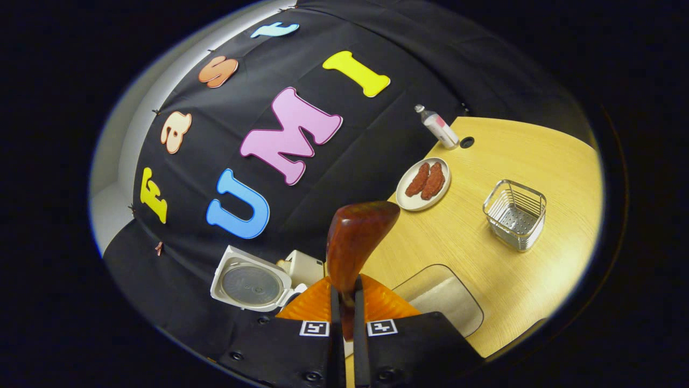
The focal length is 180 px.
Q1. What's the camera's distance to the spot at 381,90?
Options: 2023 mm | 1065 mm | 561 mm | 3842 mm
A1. 561 mm

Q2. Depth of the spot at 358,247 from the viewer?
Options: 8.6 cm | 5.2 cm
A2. 8.6 cm

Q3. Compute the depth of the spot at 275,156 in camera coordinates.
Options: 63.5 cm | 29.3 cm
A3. 63.5 cm

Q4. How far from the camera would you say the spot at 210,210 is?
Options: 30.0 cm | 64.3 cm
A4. 64.3 cm

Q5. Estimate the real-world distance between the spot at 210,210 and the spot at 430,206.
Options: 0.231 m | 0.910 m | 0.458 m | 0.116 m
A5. 0.910 m

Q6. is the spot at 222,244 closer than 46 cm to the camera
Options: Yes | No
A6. No

